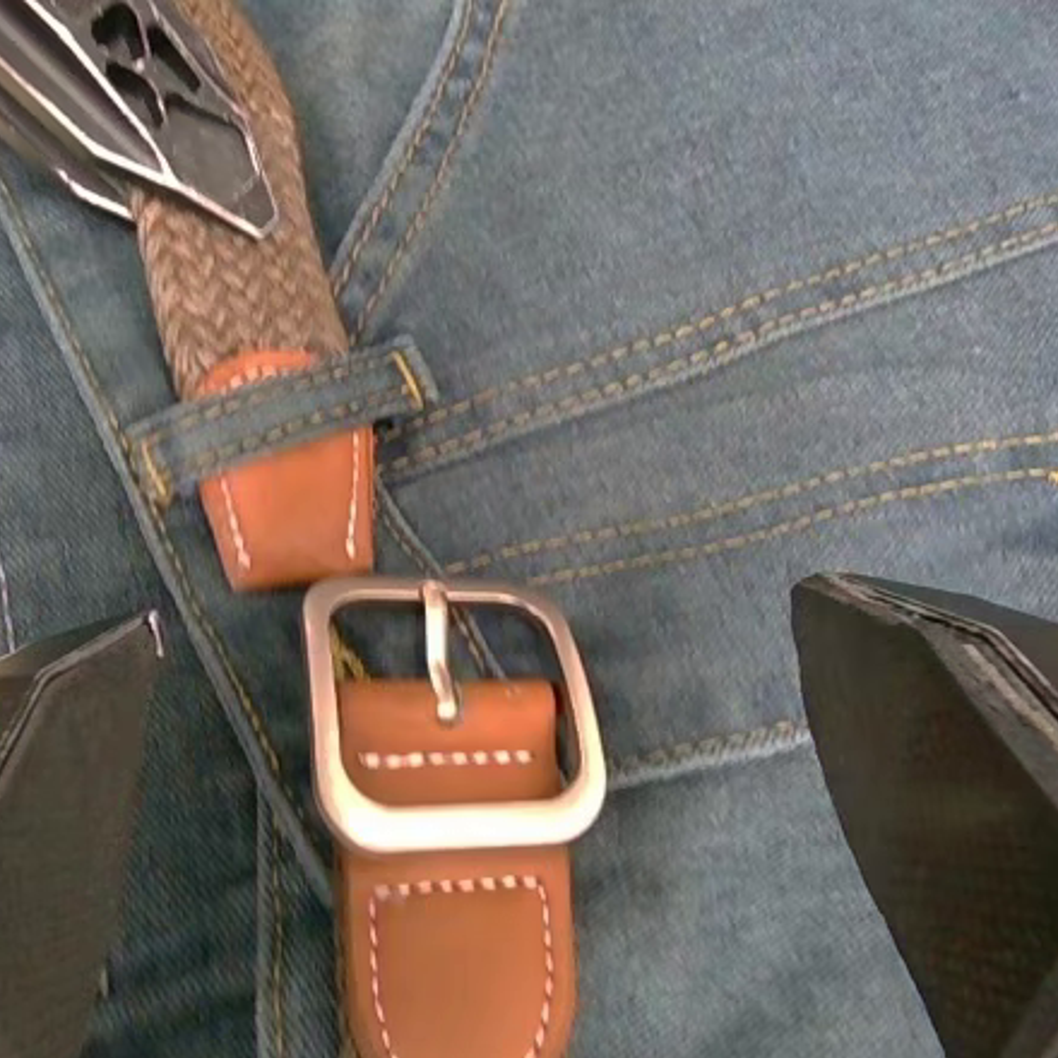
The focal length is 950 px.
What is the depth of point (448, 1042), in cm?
11.0
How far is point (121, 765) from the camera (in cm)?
8.9
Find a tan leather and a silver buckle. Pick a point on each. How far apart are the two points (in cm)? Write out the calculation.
Tan leather: at (455, 938), depth ≈ 11.5 cm
Silver buckle: at (373, 828), depth ≈ 11.3 cm
Offset across the image ≈ 1.7 cm
Depth offset = 11.5 − 11.3 = 0.2 cm
Straight-line distance = √(offset across the image² + depth offset²) = √(1.7² + 0.2²) = 1.7 cm
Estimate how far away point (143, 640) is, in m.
0.097
